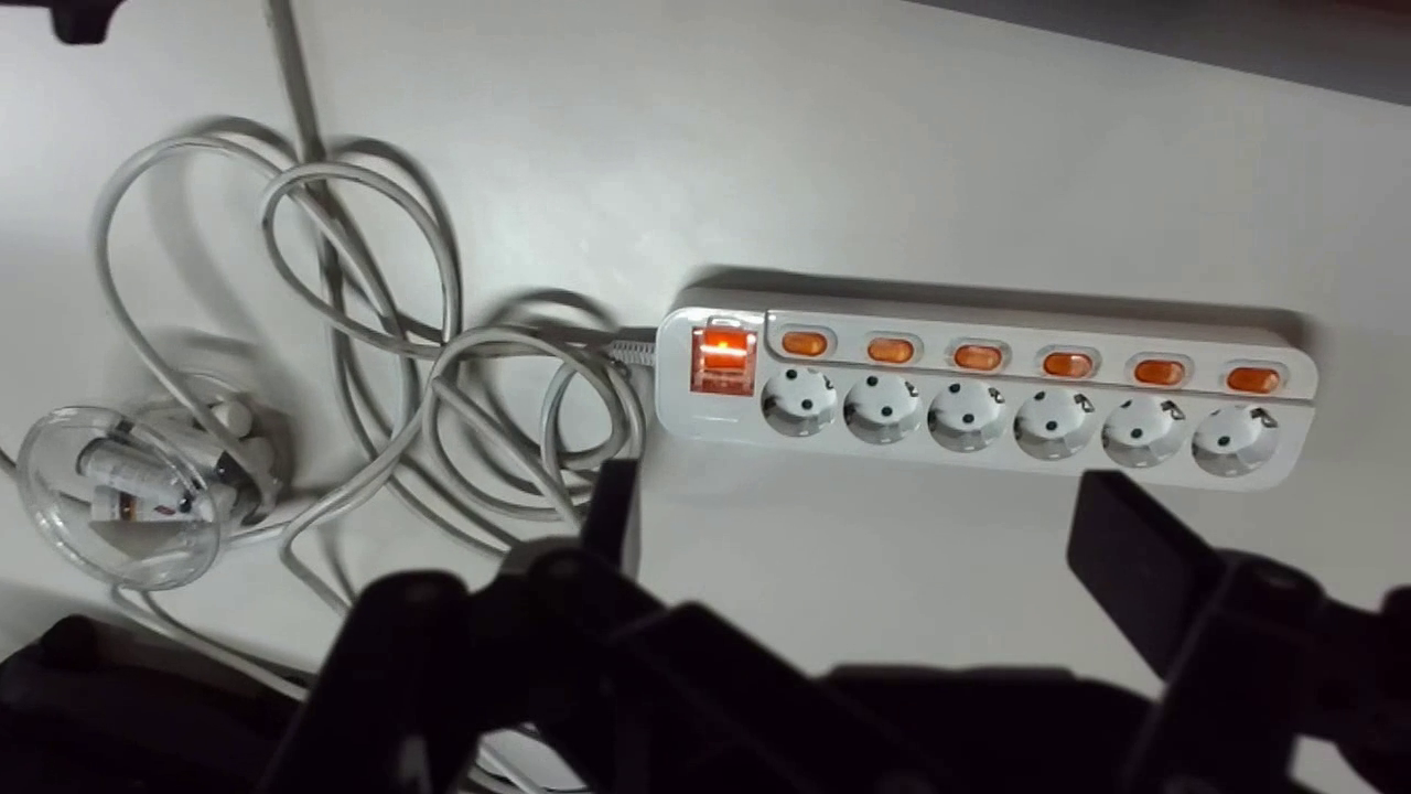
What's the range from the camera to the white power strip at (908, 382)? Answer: 15.9 inches
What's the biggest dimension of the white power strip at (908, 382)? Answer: 12.3 inches
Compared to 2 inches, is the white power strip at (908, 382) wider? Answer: yep
